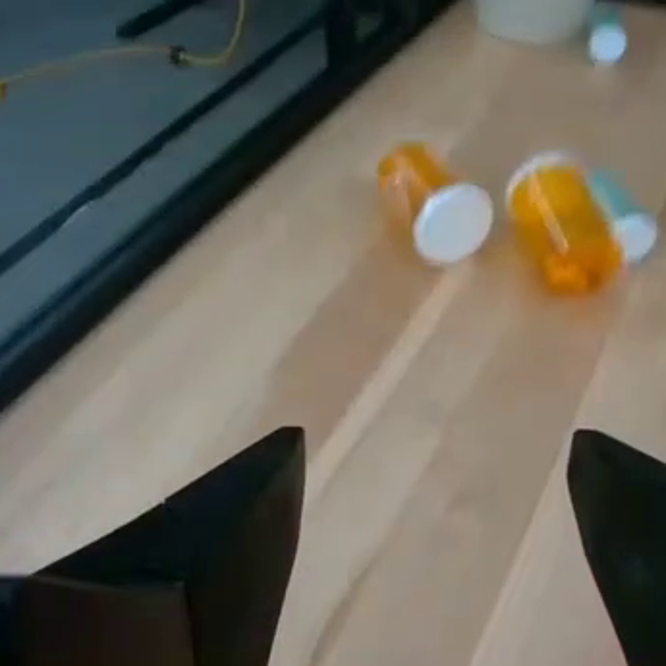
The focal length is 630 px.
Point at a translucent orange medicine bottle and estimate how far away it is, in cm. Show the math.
Location: (568, 242)
Endpoints: (529, 159), (592, 289)
Apparent size = sqrt((592 - 529)^2 + (289 - 159)^2) = 144 px
True size: about 7.9 cm
Depth = focal length * true size / apparent size = 630 * 7.9 / 144 = 34.6 cm
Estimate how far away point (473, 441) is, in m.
0.278
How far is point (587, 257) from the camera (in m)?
0.321
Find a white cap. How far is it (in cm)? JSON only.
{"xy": [452, 222], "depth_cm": 33.5}
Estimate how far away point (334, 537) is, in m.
0.251
